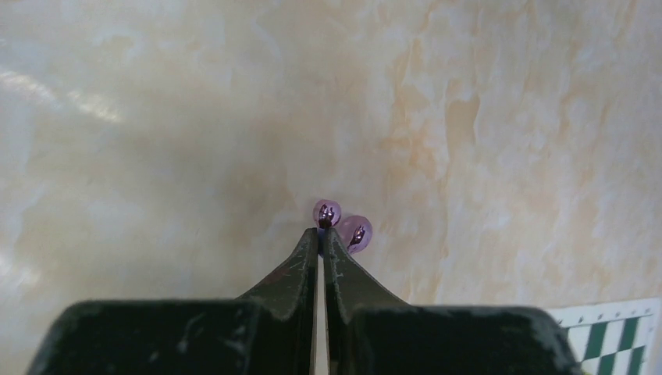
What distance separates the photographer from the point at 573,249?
0.28 meters

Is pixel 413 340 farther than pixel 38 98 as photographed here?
No

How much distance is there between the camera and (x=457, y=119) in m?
0.20

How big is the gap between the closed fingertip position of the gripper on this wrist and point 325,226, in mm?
6

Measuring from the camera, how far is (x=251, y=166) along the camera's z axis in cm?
14.6

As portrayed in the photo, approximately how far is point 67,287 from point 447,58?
20.7cm

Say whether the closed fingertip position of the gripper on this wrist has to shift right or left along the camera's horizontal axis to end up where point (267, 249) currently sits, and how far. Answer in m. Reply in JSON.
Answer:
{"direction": "left", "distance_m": 0.025}

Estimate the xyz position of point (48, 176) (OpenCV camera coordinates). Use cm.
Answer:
(-9.6, -0.4, 11.4)

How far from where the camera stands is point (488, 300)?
0.780ft

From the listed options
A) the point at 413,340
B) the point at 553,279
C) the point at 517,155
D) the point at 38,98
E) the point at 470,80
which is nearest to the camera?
the point at 413,340

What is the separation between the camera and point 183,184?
0.13m

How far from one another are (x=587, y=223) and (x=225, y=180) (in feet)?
1.01

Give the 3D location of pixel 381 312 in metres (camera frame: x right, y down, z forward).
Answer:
(0.005, 0.012, 0.033)

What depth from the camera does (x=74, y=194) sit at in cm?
11.8

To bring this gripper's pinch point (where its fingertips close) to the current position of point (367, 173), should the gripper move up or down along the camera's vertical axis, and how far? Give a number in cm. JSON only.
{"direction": "up", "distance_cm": 2.9}

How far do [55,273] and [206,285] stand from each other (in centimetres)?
5.2

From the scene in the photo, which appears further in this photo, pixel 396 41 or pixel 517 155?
pixel 517 155

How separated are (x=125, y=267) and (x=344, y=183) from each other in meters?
0.10

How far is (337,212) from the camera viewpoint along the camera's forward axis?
16.2 centimetres

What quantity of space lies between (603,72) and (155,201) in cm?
33.6

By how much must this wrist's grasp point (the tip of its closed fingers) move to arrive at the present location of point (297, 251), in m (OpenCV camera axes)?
(-0.007, 0.000, -0.036)

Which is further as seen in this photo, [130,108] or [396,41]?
[396,41]

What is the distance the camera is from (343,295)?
0.08m

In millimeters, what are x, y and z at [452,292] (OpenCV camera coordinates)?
(79, 67, 218)

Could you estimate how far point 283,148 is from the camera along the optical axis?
152 mm

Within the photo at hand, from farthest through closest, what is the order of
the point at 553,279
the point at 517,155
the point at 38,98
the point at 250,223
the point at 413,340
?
the point at 553,279, the point at 517,155, the point at 250,223, the point at 38,98, the point at 413,340
